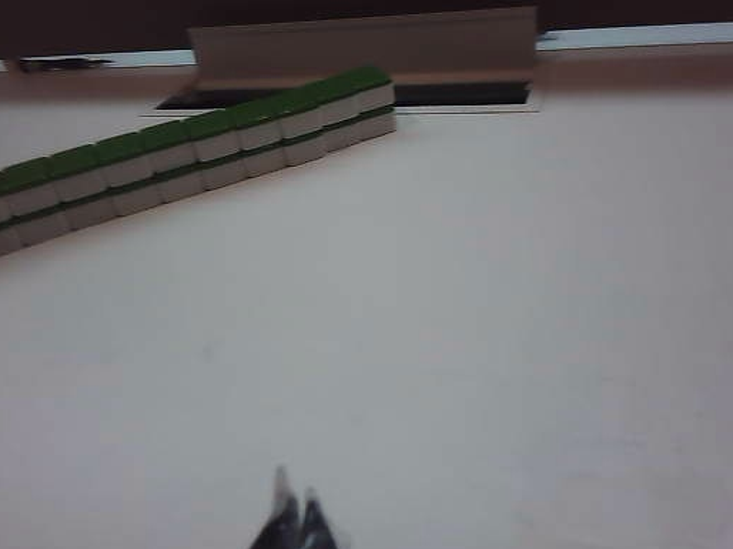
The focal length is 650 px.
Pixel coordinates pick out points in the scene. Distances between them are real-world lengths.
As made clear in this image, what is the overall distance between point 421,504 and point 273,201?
27.0cm

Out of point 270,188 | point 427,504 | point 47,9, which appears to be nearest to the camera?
point 427,504

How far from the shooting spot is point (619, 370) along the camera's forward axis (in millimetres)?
288

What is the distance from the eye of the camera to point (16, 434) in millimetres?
307

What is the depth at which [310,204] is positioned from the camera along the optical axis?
452 mm

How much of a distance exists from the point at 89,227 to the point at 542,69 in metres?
0.42

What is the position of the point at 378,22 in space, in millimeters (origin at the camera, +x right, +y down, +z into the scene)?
(12, -249, 631)

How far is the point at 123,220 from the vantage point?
1.547 ft

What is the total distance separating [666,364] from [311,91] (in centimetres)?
33.7

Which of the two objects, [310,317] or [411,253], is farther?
[411,253]

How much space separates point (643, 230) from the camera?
0.37 metres

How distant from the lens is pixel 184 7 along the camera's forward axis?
71.4 centimetres

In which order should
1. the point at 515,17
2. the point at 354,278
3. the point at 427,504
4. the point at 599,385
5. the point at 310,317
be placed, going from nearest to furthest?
the point at 427,504 < the point at 599,385 < the point at 310,317 < the point at 354,278 < the point at 515,17

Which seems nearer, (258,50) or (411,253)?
(411,253)

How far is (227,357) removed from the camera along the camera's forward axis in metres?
0.33

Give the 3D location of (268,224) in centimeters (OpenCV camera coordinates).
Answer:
(-6.6, -3.4, 43.5)

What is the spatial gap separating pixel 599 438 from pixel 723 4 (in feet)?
1.55

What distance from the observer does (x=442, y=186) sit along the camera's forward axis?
447mm

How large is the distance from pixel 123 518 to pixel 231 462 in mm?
46

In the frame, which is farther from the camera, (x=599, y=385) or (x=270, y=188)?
(x=270, y=188)

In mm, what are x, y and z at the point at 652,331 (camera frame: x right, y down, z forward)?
(132, 26, 304)

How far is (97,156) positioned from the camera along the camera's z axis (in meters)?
0.46

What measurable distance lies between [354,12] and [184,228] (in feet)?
1.10
